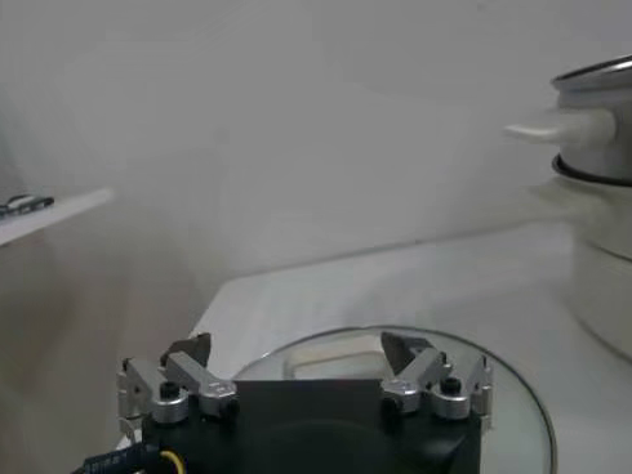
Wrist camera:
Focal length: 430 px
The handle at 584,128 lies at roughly 28.4 centimeters from the camera.
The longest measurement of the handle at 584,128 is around 7.6 centimeters.
